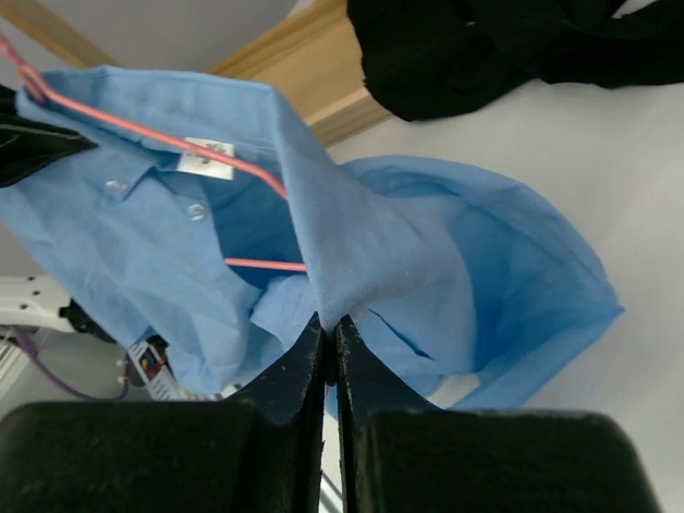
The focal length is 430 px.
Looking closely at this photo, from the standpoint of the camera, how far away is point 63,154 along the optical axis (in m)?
0.255

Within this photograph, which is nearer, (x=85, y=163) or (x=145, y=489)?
(x=145, y=489)

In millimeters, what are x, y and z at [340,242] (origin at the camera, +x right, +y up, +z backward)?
(-1, 5, -147)

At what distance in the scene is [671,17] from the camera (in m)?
0.405

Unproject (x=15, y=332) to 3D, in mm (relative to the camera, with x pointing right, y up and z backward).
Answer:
(-607, -142, -783)

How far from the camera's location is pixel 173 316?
33.2 cm

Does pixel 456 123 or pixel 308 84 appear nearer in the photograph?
pixel 456 123

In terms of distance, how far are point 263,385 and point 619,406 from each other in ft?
1.207

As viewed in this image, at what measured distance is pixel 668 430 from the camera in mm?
324

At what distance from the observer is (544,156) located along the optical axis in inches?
17.61

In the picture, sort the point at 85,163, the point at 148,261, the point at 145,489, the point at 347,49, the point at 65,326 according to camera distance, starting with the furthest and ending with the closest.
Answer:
the point at 347,49
the point at 65,326
the point at 148,261
the point at 85,163
the point at 145,489

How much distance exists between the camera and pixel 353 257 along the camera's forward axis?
0.489 ft

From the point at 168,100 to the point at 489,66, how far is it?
0.380m

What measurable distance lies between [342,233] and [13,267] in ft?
2.678

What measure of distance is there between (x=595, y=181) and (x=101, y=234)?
434mm

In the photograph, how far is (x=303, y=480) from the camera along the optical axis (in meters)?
0.060

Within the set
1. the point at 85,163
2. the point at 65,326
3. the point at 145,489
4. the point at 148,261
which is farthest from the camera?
the point at 65,326

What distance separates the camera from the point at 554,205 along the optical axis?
16.71 inches

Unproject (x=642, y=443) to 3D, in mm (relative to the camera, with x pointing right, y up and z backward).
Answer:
(238, -149, -333)

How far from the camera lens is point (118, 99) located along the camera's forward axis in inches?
8.97

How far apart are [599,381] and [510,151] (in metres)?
0.249

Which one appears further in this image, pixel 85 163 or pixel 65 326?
pixel 65 326

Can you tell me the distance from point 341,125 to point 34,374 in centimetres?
71.3
